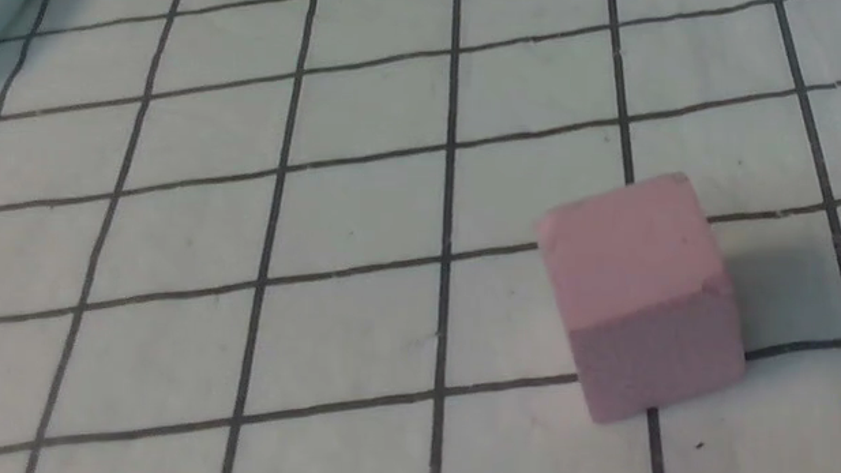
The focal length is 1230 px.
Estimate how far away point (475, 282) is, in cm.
30.1
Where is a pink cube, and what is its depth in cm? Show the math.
Position in the image: (627, 241)
Endpoints: (612, 191), (676, 401)
Span in pixels = √((676 − 612)² + (401 − 191)²) = 220 px
Real span ≈ 4.7 cm
Distance from the camera = focal length × real span / span in pixels = 1230 × 4.7 / 220 = 26.3 cm
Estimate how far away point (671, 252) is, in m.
0.251
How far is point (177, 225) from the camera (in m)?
0.335
